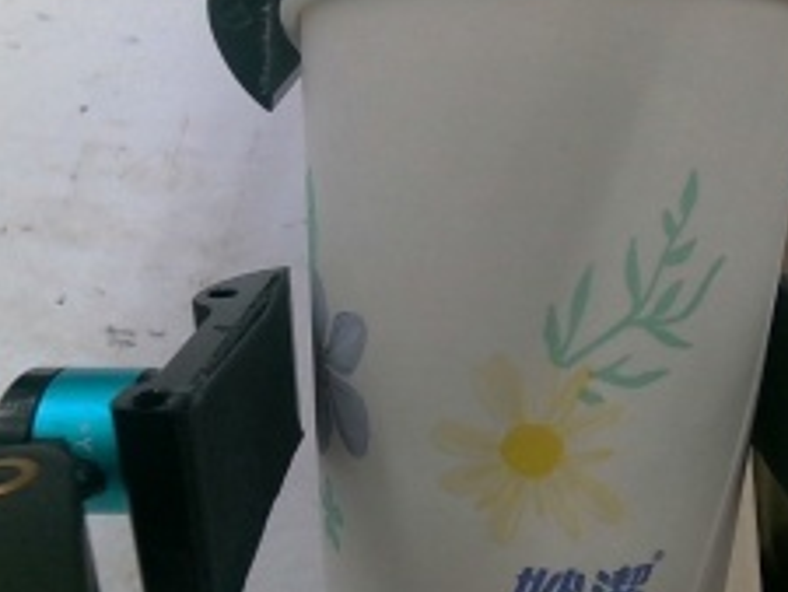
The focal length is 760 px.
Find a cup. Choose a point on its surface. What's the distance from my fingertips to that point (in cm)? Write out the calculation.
Where the fingertips would meet: at (520, 365), depth ~ 11.4 cm
Cup: at (537, 352), depth ~ 6.6 cm
Forward = object depth - fingertip depth = 6.6 - 11.4 = -4.8 cm
Right of the fingertips ~ -0.2 cm
Down from the fingertips ~ -0.4 cm
Total distance = sqrt(forward**2 + right**2 + down**2) = sqrt((-4.8)**2 + (-0.2)**2 + (-0.4)**2) = 4.8 cm
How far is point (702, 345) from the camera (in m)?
0.070
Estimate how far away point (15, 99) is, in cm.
24.1
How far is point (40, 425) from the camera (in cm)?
7.2
